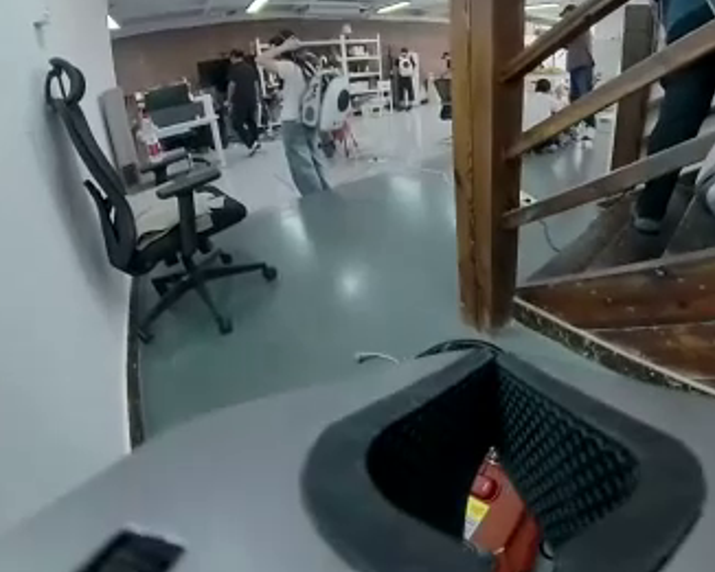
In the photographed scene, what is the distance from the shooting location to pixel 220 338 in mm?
1495

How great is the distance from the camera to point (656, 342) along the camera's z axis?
71.3cm

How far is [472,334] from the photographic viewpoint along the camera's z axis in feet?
4.00

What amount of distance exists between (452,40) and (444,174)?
2.19 m

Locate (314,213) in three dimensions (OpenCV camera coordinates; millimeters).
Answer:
(-319, -505, 2454)

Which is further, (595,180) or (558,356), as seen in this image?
(558,356)

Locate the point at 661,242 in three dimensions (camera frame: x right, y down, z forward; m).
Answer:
(1.097, -0.101, 0.877)

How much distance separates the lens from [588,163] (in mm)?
2410

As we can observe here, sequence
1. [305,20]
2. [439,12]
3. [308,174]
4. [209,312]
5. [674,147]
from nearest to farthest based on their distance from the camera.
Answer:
1. [674,147]
2. [209,312]
3. [308,174]
4. [439,12]
5. [305,20]

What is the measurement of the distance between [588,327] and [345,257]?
127.8cm

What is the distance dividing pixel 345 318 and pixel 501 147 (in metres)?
0.95

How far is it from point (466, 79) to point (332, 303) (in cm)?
110.4

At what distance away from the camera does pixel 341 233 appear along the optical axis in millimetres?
2114

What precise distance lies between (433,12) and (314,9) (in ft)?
6.97

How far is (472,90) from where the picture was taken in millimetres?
718

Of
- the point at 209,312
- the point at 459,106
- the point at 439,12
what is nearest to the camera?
the point at 459,106

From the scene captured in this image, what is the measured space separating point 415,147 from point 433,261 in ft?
8.54

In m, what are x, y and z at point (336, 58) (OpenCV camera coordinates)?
(-0.638, -3.885, 5.148)

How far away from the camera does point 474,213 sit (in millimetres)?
935

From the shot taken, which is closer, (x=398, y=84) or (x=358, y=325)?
(x=358, y=325)

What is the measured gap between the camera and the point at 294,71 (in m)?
2.22

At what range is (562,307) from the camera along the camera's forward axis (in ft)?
3.24

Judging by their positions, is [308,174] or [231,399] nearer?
[231,399]
